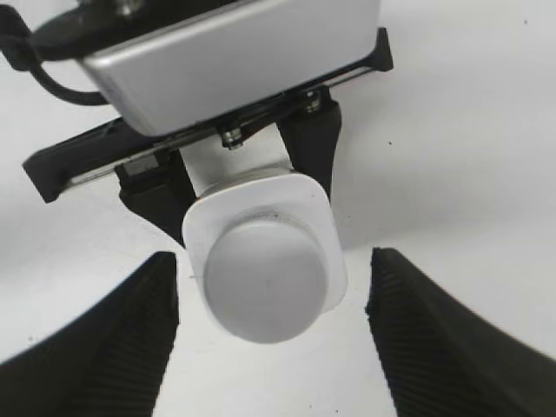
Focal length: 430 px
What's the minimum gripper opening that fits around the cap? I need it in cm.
3.9 cm
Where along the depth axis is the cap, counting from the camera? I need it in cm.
13.2 cm
